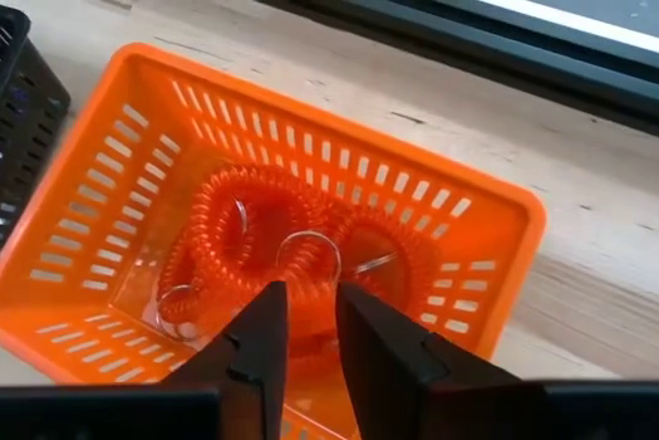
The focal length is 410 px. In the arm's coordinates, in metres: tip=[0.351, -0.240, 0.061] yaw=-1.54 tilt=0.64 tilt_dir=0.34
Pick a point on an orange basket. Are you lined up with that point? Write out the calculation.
Orange basket: pixel (175, 120)
Spot straight below the gripper: (329, 306)
Gap right in the image: about -0.065 m
Gap up in the image: about 0.081 m
Image right, in the arm's axes = (cos(yaw), sin(yaw)) = (cos(-1.54), sin(-1.54)) = (0.031, -1.000)
Image up, in the arm's axes = (-sin(yaw), cos(yaw)) = (1.000, 0.031)
Move = gap right * image right + gap up * image up = -0.065 * (0.031, -1.000) + 0.081 * (1.000, 0.031) = (0.079, 0.068) m
Target = tip + move = (0.351, -0.240) + (0.079, 0.068) = (0.430, -0.172) m
Length of the move = sqrt(0.079^2 + 0.068^2) = 0.104 m
Lined up (within 0.02 m)? 0.104 >= 0.02, so no
